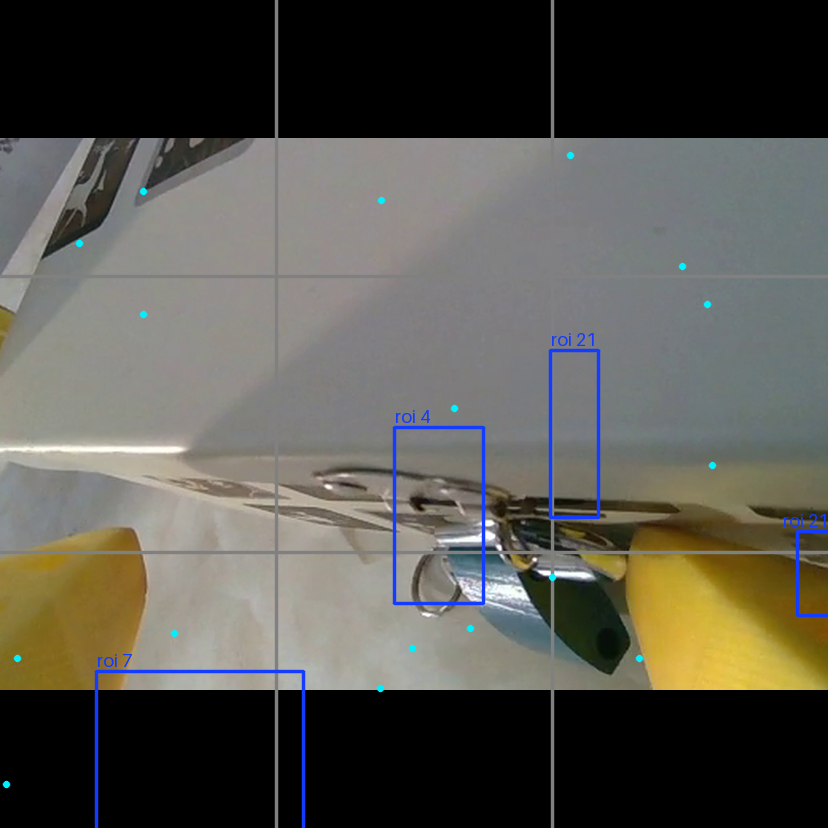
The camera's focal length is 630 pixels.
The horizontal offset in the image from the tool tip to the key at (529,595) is 20 millimetres to the right.
